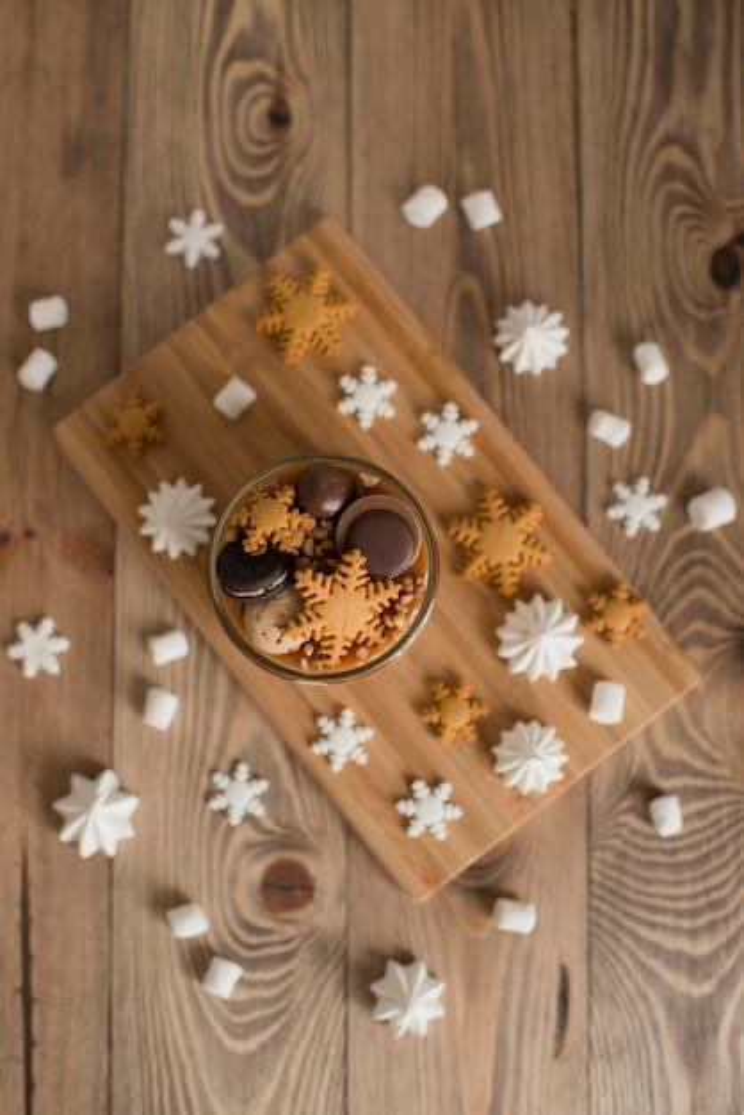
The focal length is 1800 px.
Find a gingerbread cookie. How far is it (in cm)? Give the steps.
Pixel: (342, 608)
Edge pixels: (312, 640), (371, 579)
Apparent size = √((371 - 312)² + (640 - 579)²) = 85 px
True size ≈ 3.2 cm
Distance from the camera = focal length · true size / apparent size = 1800 · 3.2 / 85 = 67.8 cm
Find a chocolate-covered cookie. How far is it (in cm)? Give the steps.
Pixel: (380, 535)
Edge pixels: (349, 506), (412, 563)
Apparent size = √((412 - 349)² + (563 - 506)²) = 85 px
True size ≈ 3.3 cm
Distance from the camera = focal length · true size / apparent size = 1800 · 3.3 / 85 = 69.9 cm
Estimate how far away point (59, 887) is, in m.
0.822
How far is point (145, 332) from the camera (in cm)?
84.1
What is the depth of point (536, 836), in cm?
82.3
